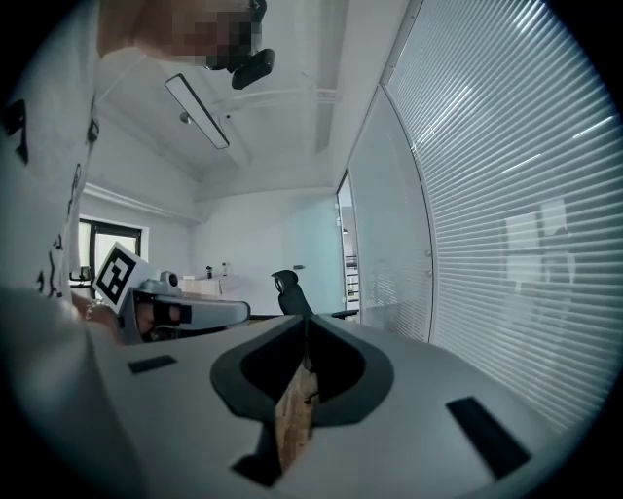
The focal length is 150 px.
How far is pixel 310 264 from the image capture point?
2677 millimetres

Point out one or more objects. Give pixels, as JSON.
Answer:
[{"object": "ceiling lamp", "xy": [197, 110]}]

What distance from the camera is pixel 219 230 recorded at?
2722 millimetres

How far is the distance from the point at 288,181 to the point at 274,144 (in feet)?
2.775

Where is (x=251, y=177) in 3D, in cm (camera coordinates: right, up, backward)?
(-128.0, 141.4, -281.9)

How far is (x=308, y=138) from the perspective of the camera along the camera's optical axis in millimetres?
2436

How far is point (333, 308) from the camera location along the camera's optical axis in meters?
2.615

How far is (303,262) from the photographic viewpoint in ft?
8.788

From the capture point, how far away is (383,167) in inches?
38.09

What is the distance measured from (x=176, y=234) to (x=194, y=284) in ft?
4.036

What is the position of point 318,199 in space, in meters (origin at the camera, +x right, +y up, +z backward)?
(0.132, 0.884, -2.780)

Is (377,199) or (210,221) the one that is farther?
(210,221)

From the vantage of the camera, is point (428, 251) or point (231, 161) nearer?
point (428, 251)

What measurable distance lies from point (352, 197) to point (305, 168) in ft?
5.271

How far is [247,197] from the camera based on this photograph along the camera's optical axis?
2.780 meters

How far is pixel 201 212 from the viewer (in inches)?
108.15

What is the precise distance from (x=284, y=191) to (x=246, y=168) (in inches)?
42.56

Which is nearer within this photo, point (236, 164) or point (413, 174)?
point (413, 174)
